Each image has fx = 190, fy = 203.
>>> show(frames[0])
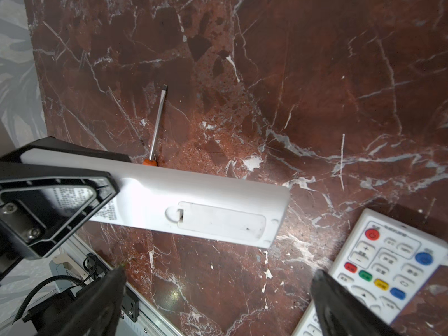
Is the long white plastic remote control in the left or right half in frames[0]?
Right.
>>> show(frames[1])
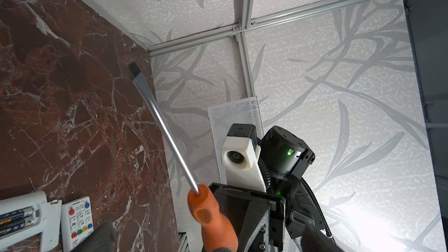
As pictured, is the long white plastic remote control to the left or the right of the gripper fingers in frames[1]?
Left.
